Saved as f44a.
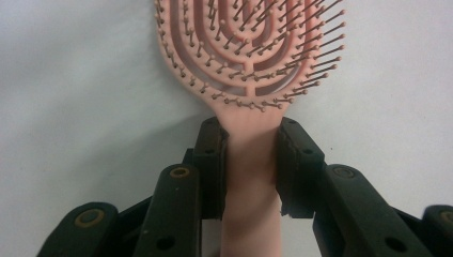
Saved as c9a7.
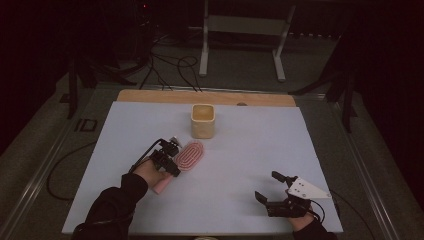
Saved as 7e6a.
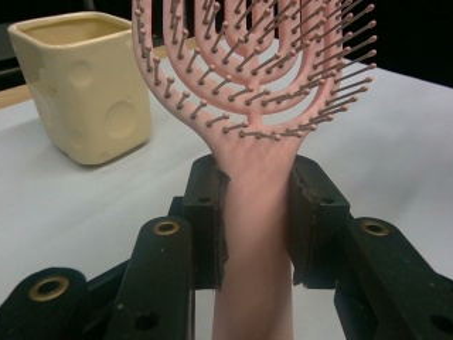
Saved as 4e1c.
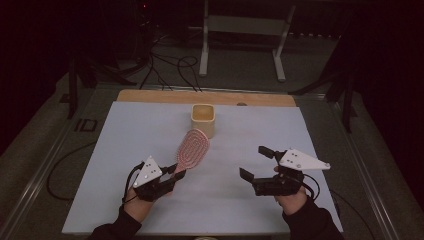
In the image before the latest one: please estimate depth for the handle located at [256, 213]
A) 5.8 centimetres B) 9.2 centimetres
B)
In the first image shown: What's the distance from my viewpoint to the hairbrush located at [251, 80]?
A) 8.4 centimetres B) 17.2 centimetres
A)
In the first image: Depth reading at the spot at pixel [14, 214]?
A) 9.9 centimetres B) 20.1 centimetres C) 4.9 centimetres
A)
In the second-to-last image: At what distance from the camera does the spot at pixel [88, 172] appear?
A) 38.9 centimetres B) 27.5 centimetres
B)
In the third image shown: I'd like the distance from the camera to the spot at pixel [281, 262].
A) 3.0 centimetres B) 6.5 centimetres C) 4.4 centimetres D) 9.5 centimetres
D)
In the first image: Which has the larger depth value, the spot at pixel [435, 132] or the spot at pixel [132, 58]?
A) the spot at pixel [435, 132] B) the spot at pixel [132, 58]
A)
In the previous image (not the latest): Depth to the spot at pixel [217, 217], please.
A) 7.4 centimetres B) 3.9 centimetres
A)
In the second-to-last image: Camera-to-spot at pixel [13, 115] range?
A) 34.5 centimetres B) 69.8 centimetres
A)
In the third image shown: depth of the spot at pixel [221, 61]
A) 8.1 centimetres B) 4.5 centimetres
A)
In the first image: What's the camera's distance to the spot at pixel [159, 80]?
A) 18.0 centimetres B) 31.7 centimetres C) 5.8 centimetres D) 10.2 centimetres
D)
